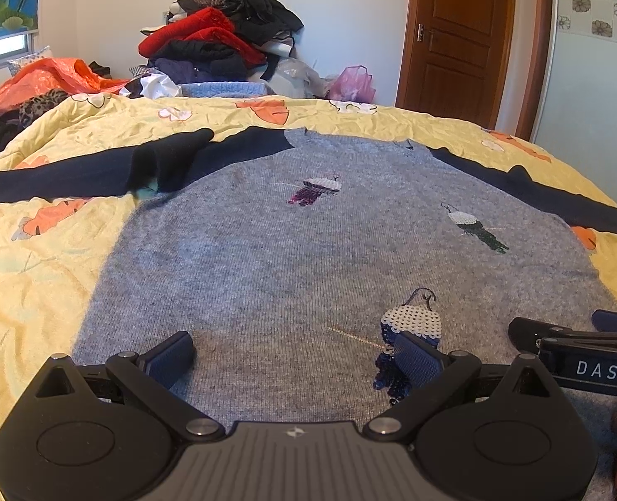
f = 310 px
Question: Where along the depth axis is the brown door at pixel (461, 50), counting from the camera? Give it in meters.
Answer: 1.798

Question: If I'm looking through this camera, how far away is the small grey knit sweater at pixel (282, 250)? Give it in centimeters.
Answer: 20.1

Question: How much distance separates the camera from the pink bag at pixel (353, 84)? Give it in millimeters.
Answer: 1787

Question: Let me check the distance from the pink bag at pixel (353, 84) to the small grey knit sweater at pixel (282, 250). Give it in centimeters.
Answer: 194.1

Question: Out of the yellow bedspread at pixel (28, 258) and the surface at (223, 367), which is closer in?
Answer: surface at (223, 367)

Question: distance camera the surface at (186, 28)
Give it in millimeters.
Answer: 1208

